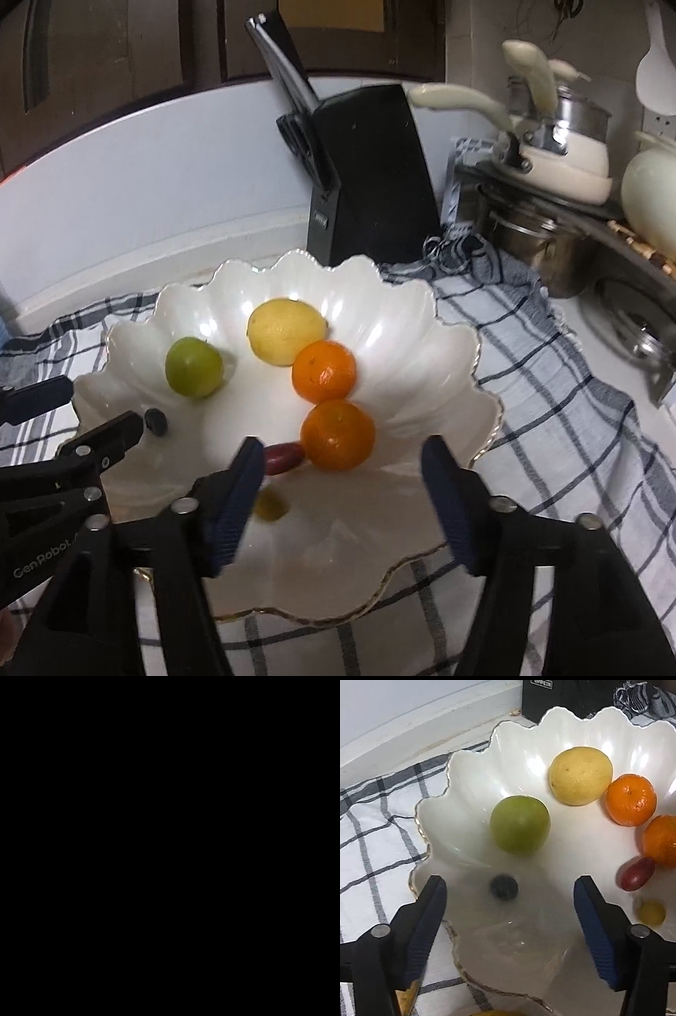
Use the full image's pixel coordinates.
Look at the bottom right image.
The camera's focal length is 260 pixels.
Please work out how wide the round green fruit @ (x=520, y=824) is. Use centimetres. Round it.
5
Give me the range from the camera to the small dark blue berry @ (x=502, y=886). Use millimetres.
193
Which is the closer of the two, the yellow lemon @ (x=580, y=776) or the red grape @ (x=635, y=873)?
red grape
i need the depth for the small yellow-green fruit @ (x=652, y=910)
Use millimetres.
162
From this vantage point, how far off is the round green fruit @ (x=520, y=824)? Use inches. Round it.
8
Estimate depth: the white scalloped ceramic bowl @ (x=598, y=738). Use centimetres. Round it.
26
